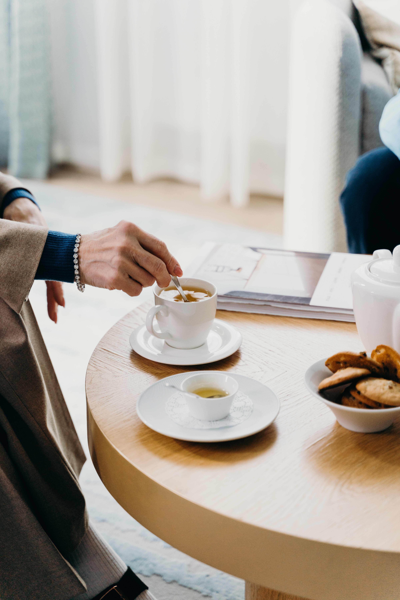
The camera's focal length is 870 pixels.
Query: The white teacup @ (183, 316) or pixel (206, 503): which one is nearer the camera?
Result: pixel (206, 503)
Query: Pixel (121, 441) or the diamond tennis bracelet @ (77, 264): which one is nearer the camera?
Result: pixel (121, 441)
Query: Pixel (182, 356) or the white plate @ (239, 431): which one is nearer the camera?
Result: the white plate @ (239, 431)
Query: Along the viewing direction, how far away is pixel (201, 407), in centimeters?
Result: approx. 101.1cm
